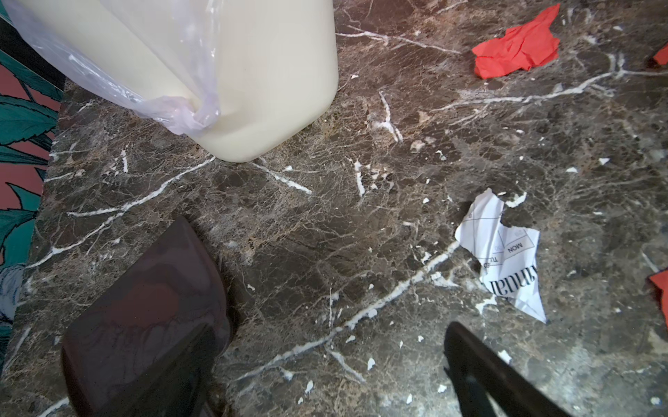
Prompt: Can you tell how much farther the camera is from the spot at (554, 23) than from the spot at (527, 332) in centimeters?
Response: 9.1 cm

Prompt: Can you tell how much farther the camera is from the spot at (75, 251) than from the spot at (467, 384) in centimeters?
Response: 20.5 cm

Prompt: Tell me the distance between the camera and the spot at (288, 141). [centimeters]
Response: 28.6 cm

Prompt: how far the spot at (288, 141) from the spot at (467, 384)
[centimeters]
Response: 25.9 cm

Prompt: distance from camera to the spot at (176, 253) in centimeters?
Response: 26.1 cm

